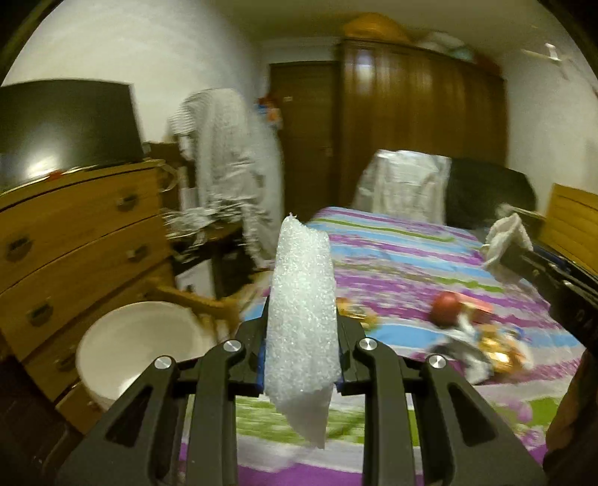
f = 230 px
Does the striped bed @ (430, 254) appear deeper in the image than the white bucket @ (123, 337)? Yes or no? yes
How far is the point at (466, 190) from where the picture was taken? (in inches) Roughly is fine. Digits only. 60
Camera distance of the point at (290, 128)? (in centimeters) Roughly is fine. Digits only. 250
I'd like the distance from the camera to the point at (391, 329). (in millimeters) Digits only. 406
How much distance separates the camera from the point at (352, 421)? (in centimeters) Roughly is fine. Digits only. 22
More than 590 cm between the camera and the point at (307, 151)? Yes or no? no
